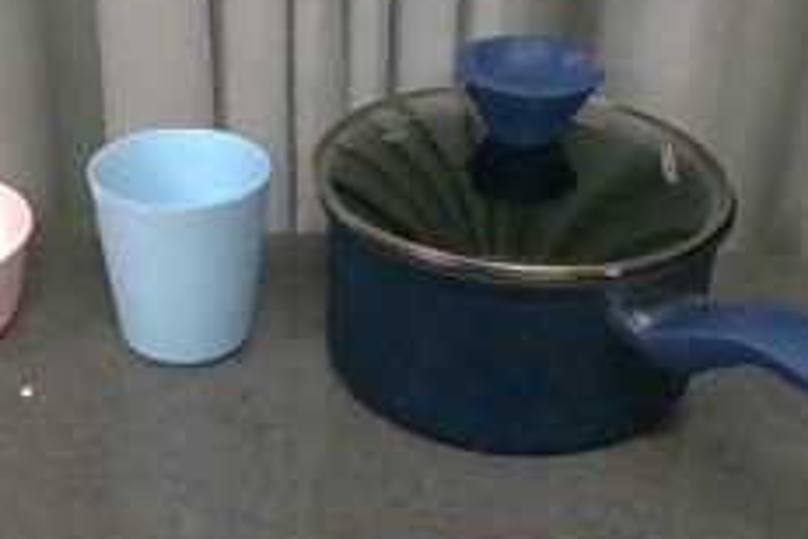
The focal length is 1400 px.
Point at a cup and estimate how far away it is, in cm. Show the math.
Location: (180, 327)
Edges: (180, 131), (180, 362)
Size in the image = 362 - 131 = 231 px
True size ~ 10.7 cm
Distance = focal length * true size / size in the image = 1400 * 10.7 / 231 = 64.8 cm
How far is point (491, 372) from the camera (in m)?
0.528
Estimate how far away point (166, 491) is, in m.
0.531
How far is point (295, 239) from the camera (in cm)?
72.1
